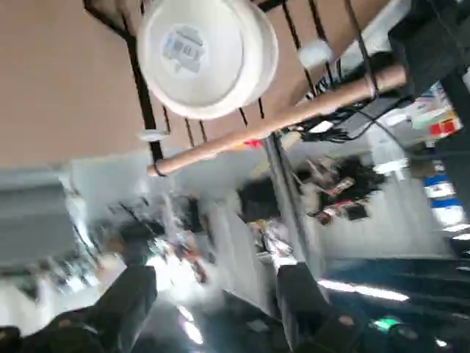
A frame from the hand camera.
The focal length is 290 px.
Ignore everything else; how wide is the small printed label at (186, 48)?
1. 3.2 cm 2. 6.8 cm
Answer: 1
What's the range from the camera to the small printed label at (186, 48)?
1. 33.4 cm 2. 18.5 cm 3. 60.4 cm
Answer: 2
